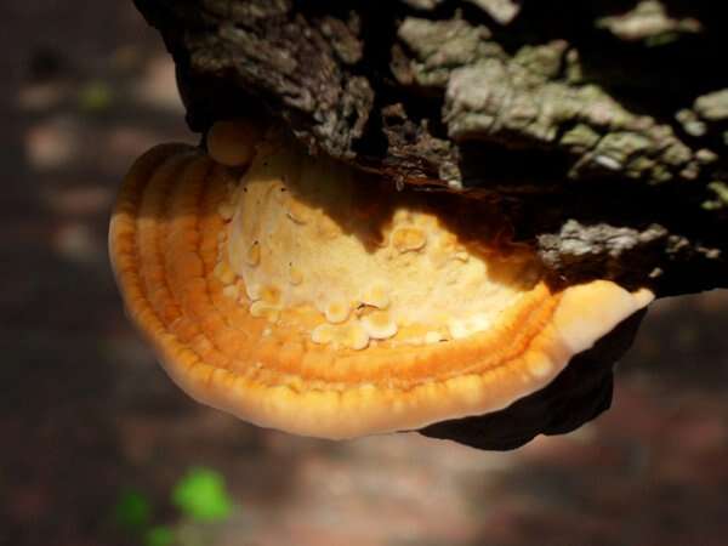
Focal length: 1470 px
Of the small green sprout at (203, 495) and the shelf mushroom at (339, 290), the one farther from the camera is the small green sprout.
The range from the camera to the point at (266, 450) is 0.726 m.
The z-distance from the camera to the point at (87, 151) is 0.917 m.
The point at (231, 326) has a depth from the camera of 0.322 m.
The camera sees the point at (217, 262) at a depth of 0.332 m.
